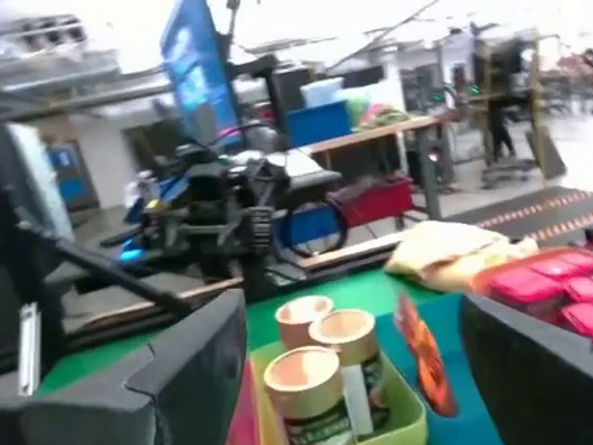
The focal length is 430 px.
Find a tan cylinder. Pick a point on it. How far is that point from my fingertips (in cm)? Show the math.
Where the fingertips would meet: pixel (355, 310), depth ≈ 10.9 cm
Tan cylinder: pixel (303, 379), depth ≈ 31.2 cm
Ahead = object depth − fingertip depth = 31.2 − 10.9 = 20.3 cm
Right of the fingertips ≈ -1.9 cm
Down from the fingertips ≈ 8.5 cm
Straight-line distance = √(ahead² + right² + down²) = √(20.3² + (-1.9)² + 8.5²) = 22.1 cm
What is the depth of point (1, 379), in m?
0.702
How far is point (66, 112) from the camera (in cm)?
416.4
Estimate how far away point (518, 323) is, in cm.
8.5
